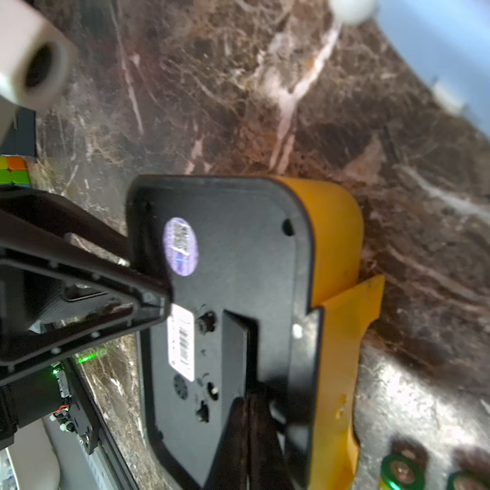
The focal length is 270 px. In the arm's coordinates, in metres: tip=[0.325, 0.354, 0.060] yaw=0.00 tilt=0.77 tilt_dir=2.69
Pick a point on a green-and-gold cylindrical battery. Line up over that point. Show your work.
Green-and-gold cylindrical battery: at (400, 473)
Spot straight below the gripper: (307, 359)
Error right in the image: about 0.042 m
Error up in the image: about -0.023 m
Image right, in the arm's axes = (cos(yaw), sin(yaw)) = (cos(0.00), sin(0.00)) = (1.000, 0.000)
Image up, in the arm's axes = (-sin(yaw), cos(yaw)) = (0.000, 1.000)
Move = error right * image right + error up * image up = 0.042 * (1.000, 0.000) + (-0.023) * (0.000, 1.000) = (0.042, -0.023) m
Target = tip + move = (0.325, 0.354) + (0.042, -0.023) = (0.367, 0.331) m
Distance to move = sqrt(0.042^2 + (-0.023)^2) = 0.048 m
Already lined up (within 0.02 m)? 0.048 >= 0.02, so no
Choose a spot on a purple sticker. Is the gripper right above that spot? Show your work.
Purple sticker: at (179, 240)
Spot straight below the gripper: (307, 359)
Error right in the image: about -0.039 m
Error up in the image: about 0.051 m
Image right, in the arm's axes = (cos(yaw), sin(yaw)) = (cos(0.00), sin(0.00)) = (1.000, 0.000)
Image up, in the arm's axes = (-sin(yaw), cos(yaw)) = (0.000, 1.000)
Move = error right * image right + error up * image up = -0.039 * (1.000, 0.000) + 0.051 * (0.000, 1.000) = (-0.039, 0.051) m
Target = tip + move = (0.325, 0.354) + (-0.039, 0.051) = (0.286, 0.405) m
Distance to move = sqrt((-0.039)^2 + 0.051^2) = 0.064 m
Lined up (within 0.02 m)? 0.064 >= 0.02, so no
